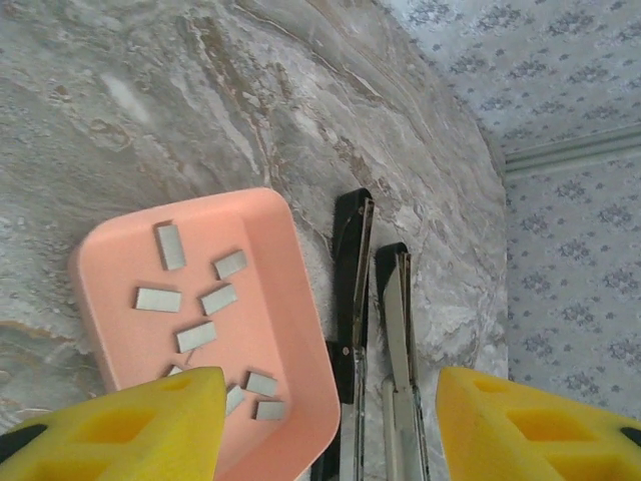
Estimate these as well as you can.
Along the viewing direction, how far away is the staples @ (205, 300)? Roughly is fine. 0.25 meters.
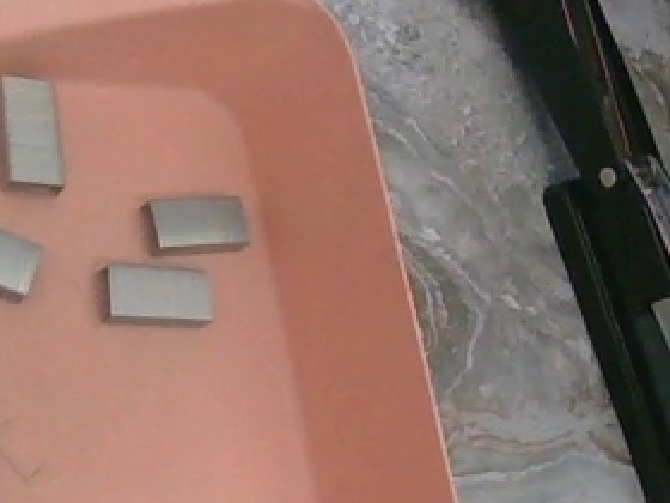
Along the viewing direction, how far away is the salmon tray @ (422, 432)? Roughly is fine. 0.20 meters.
